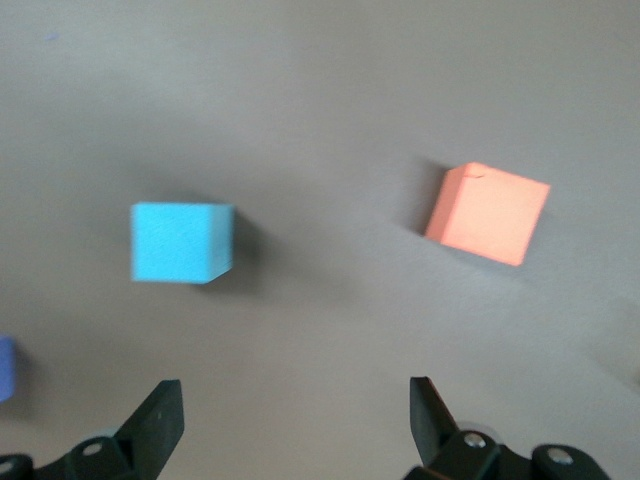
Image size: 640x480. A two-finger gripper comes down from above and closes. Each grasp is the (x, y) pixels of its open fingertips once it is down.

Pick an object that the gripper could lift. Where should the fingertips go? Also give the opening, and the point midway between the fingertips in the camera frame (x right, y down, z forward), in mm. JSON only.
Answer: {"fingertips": [[462, 261], [498, 165]], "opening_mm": 81, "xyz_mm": [126, -22, 307]}

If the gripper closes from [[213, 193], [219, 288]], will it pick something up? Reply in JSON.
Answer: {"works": true}

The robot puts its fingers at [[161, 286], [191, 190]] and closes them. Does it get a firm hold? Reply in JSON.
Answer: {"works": true}

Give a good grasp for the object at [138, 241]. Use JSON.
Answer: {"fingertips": [[178, 188], [186, 290]]}

